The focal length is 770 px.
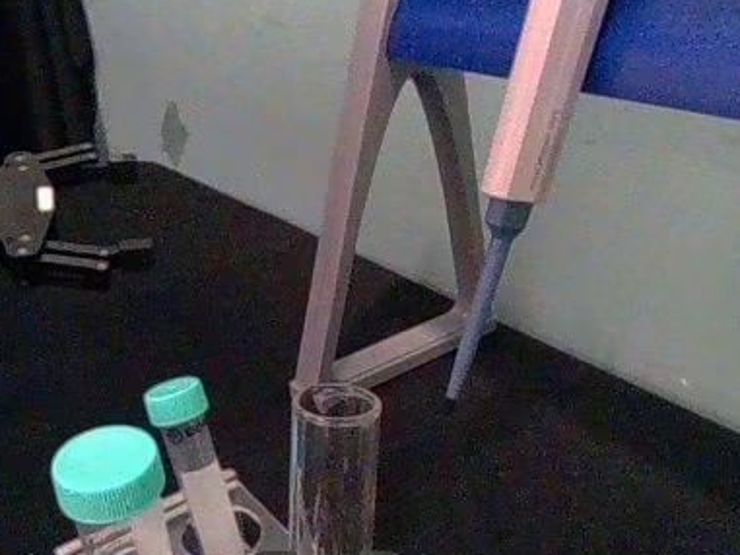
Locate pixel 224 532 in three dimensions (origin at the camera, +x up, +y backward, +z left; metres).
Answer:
(-0.095, -0.276, 0.054)

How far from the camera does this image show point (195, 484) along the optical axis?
27.0 centimetres

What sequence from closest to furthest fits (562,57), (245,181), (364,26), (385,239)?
(562,57) → (364,26) → (385,239) → (245,181)

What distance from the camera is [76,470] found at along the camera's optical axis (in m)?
0.229

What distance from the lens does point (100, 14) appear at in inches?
36.77

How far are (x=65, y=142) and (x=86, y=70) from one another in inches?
3.88

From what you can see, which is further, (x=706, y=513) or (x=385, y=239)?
(x=385, y=239)

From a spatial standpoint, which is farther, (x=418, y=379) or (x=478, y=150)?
(x=478, y=150)

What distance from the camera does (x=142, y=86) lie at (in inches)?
35.91

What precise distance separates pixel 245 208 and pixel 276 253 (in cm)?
12.6

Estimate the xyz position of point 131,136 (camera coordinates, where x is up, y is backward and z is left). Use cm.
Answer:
(18.3, -98.0, 31.0)

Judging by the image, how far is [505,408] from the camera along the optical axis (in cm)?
47.4

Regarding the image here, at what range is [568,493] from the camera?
404 mm

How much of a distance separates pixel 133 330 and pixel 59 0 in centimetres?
58.4

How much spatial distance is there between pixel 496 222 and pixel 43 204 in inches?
9.88

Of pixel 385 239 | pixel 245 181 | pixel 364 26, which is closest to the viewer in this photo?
pixel 364 26

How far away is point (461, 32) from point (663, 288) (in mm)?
204

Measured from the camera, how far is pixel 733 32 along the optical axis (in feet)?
0.934

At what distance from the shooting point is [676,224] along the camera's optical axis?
454 mm

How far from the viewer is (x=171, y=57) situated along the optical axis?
2.749ft

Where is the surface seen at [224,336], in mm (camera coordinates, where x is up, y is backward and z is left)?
(-43, -553, 107)

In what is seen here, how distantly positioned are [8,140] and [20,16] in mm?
161

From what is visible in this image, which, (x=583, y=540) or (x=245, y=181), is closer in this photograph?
(x=583, y=540)
